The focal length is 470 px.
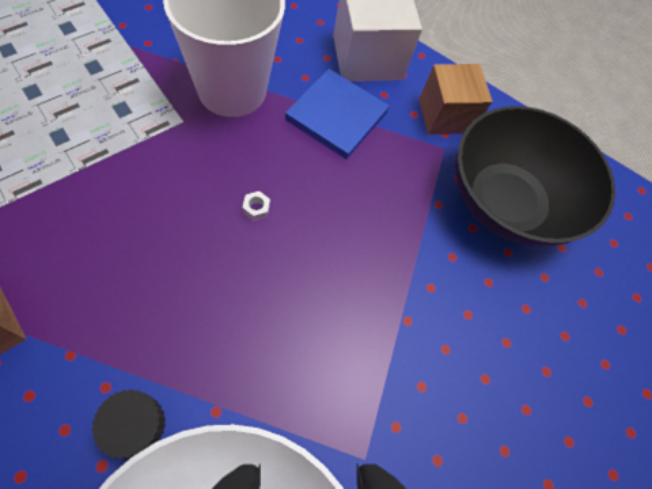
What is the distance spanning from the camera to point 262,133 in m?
0.40

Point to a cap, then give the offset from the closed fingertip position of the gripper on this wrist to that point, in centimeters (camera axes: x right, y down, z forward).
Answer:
[128,424], offset (-11.3, 2.7, 11.2)

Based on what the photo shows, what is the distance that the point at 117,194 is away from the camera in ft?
1.19

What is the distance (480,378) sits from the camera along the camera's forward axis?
0.34 metres

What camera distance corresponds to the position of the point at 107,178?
1.206 feet

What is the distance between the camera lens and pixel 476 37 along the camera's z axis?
173.6cm

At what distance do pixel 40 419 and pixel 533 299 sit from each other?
0.36 metres

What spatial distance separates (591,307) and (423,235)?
5.53 inches

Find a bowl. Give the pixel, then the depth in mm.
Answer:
(534, 177), 414 mm

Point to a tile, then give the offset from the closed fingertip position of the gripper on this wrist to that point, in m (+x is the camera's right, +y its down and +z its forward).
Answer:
(337, 113), offset (0.016, -0.196, 0.244)

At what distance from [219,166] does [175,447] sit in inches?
8.59

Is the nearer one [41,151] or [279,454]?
[279,454]

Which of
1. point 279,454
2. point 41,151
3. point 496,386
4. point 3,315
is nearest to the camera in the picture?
point 279,454

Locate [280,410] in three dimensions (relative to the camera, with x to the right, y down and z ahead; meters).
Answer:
(-0.031, 0.111, 0.313)

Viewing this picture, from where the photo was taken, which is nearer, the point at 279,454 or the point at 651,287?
the point at 279,454

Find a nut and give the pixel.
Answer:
(260, 200)

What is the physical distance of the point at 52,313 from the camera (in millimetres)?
320

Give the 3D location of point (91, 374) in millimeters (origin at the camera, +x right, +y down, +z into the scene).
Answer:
(-156, 86, 307)

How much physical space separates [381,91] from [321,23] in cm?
9.9

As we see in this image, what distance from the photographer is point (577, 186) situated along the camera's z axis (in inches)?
15.53

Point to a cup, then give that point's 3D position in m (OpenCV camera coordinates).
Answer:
(227,64), at (-0.072, -0.131, 0.339)

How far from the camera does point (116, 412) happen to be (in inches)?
11.02
